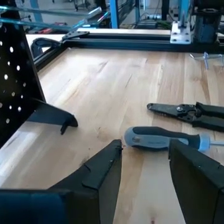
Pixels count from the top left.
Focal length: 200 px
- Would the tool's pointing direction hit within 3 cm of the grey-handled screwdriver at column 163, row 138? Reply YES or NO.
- NO
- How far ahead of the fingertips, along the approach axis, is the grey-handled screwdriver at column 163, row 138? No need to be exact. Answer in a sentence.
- Only counting the approach direction, the grey-handled screwdriver at column 163, row 138 is forward of the fingertip plane by 12 cm.
